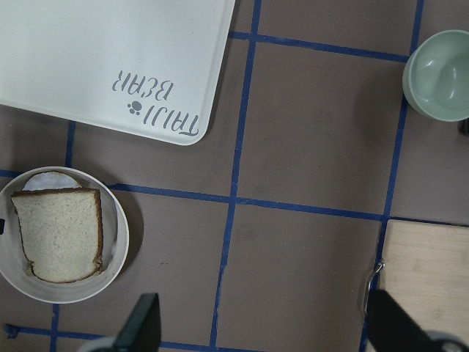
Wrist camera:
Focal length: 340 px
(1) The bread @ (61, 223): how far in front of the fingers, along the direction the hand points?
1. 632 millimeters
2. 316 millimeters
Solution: 2
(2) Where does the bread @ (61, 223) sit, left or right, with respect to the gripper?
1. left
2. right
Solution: 1
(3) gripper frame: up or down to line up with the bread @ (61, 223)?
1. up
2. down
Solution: 2
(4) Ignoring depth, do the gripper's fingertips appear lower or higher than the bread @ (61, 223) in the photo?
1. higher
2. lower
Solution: 2
